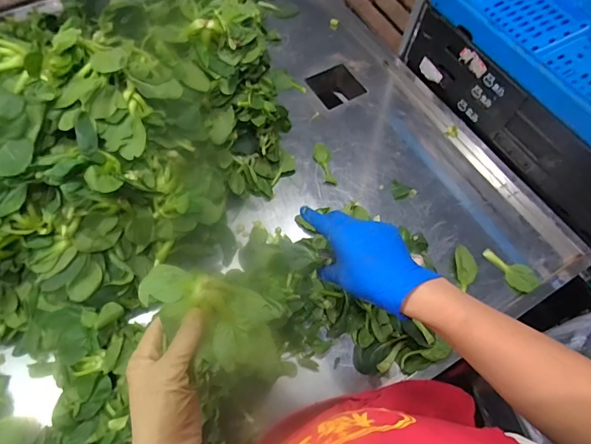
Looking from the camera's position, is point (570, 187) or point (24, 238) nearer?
point (24, 238)

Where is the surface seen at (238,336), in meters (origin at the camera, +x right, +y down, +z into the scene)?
(-0.055, 0.110, 0.375)

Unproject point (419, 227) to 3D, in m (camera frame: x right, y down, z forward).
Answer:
(0.208, 0.009, 0.663)

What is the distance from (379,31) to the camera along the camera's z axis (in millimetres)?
1790

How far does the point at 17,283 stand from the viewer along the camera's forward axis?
1.705ft

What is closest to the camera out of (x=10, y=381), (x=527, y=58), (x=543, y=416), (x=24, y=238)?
(x=543, y=416)

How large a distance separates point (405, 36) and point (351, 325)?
569mm

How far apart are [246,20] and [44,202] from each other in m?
0.363

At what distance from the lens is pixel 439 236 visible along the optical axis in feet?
2.154

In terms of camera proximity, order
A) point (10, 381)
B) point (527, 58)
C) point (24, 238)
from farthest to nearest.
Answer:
point (527, 58), point (10, 381), point (24, 238)

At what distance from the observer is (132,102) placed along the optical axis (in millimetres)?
491

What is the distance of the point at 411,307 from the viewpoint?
38.1cm

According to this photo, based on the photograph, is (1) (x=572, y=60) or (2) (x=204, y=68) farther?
(1) (x=572, y=60)

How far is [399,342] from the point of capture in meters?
0.567

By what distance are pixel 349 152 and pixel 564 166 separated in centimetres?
34.0

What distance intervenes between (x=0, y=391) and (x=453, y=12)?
2.929 feet

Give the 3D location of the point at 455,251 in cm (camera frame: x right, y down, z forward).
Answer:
(26.1, 4.8, 64.5)

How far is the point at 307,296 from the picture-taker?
0.567m

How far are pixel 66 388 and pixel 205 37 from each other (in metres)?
0.500

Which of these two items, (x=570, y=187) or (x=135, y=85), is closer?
(x=135, y=85)

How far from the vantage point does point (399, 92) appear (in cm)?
84.2

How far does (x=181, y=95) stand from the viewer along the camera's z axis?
50.6 centimetres

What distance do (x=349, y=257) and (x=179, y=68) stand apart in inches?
13.36
